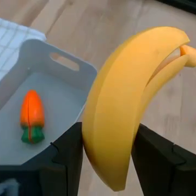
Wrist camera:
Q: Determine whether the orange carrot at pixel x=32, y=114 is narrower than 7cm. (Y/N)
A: Y
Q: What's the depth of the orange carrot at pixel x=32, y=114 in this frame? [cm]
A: 26.9
